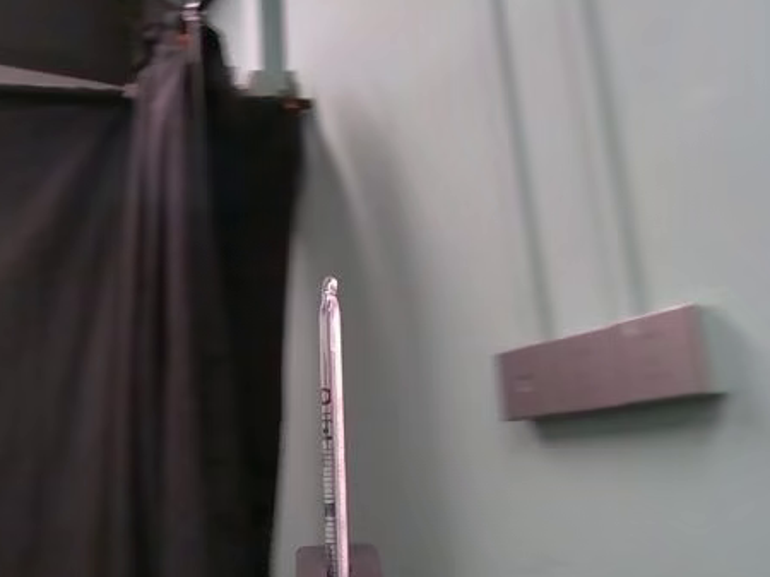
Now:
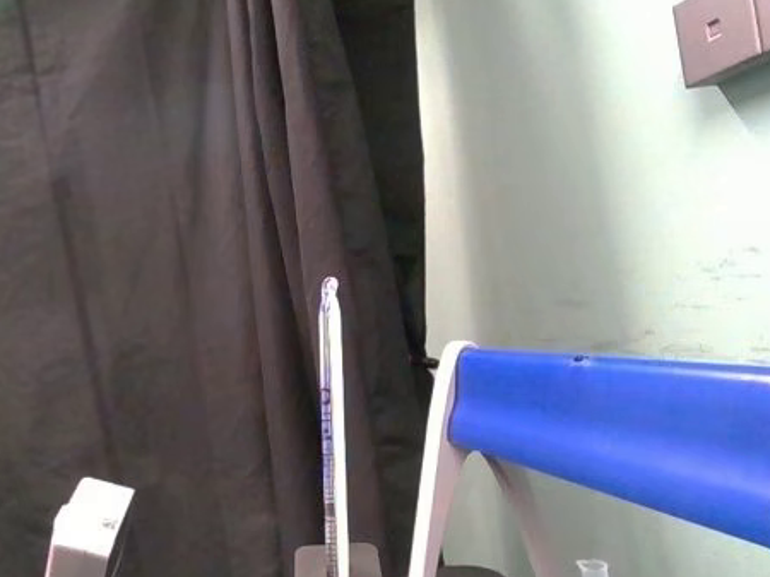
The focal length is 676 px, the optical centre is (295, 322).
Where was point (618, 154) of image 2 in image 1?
[451, 454]
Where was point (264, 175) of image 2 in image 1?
[136, 421]
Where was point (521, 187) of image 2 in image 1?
[368, 458]
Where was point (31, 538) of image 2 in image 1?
out of view
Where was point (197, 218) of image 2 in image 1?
[61, 447]
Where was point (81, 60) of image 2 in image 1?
out of view
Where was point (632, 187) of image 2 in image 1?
[461, 485]
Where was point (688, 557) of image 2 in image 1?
out of view
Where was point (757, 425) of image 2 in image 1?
out of view
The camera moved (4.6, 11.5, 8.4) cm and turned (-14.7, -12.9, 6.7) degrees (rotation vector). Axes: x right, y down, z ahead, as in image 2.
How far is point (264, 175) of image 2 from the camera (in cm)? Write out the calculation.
Same point in image 1: (136, 421)
Lens distortion: small
Without the rotation = (136, 421) rotated by (14.7, 12.9, -6.7) degrees = (294, 254)
Shift in y = 254 - 175 = 79 px
Pixels from centre = 254 - 322 = -68 px
Depth = (focal length * move down - pixels from centre * move ahead) / shift = (676 * 11.5 - (-68) * 8.4) / 79 = (7774 - (-571.2)) / 79 = 8345.2 / 79 = 105.6 cm
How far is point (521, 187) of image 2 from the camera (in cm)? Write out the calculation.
Same point in image 1: (368, 458)
Lens distortion: small
Without the rotation = (368, 458) rotated by (14.7, 12.9, -6.7) degrees = (532, 266)
Shift in y = 266 - 187 = 79 px
Pixels from centre = 266 - 322 = -56 px
Depth = (focal length * move down - pixels from centre * move ahead) / shift = (676 * 11.5 - (-56) * 8.4) / 79 = (7774 - (-470.4)) / 79 = 8244.4 / 79 = 104.4 cm
